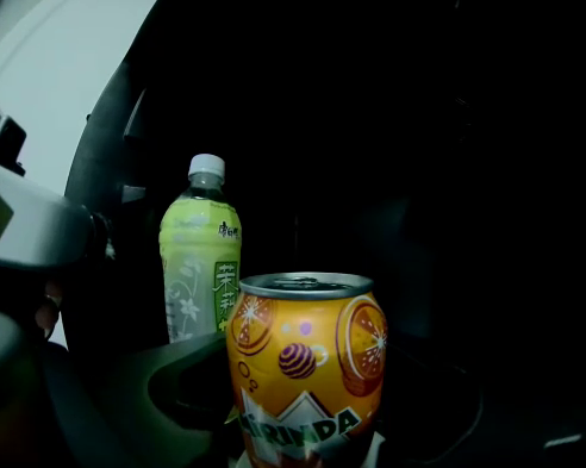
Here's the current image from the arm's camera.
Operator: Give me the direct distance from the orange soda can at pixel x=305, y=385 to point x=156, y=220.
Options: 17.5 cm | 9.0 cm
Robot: 17.5 cm
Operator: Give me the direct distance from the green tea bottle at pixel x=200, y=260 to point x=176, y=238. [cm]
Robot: 2.1 cm
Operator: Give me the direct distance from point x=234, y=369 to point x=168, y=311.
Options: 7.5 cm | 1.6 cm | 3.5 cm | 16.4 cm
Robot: 7.5 cm
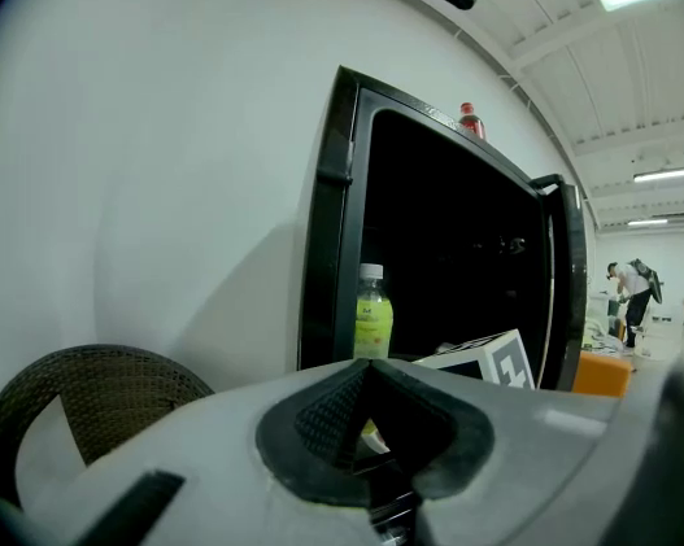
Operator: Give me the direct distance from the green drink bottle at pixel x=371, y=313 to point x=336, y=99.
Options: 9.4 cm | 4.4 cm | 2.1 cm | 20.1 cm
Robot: 20.1 cm
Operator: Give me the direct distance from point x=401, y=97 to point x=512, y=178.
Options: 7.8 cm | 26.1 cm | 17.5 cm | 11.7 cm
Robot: 17.5 cm
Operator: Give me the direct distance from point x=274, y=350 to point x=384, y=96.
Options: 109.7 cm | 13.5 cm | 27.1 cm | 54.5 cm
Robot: 54.5 cm
